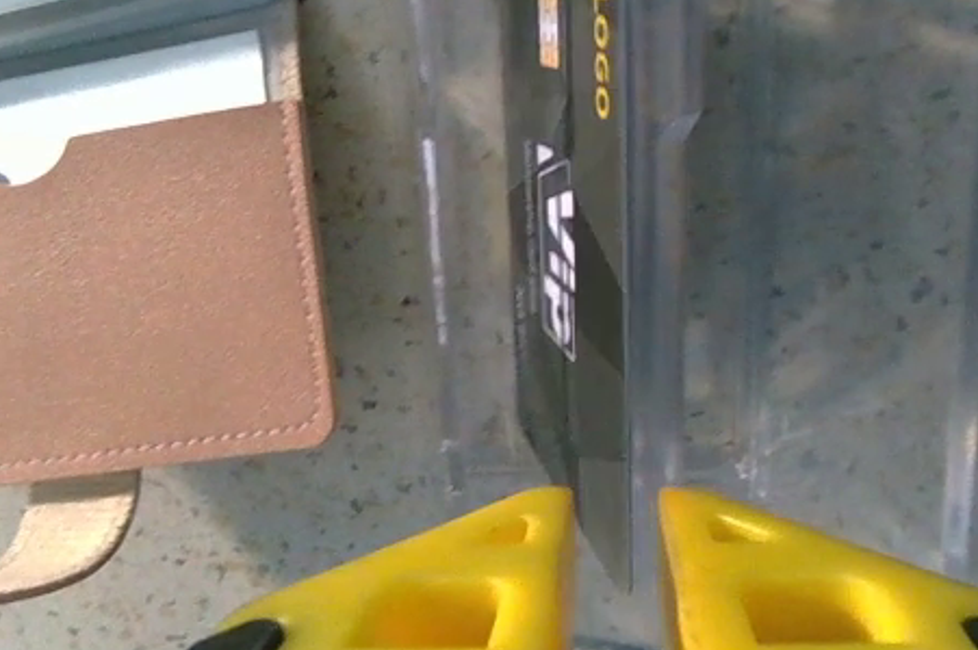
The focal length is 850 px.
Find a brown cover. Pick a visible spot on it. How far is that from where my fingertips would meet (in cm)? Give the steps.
Where the fingertips would meet: at (616, 529), depth ~ 9.3 cm
Brown cover: at (116, 313), depth ~ 14.4 cm
Ahead = object depth - fingertip depth = 14.4 - 9.3 = 5.1 cm
Right of the fingertips ~ -8.5 cm
Down from the fingertips ~ -1.8 cm
Total distance = sqrt(ahead**2 + right**2 + down**2) = sqrt(5.1**2 + (-8.5)**2 + (-1.8)**2) = 10.1 cm
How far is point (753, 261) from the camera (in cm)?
15.7
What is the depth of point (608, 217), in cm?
9.6
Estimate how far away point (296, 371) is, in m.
0.14
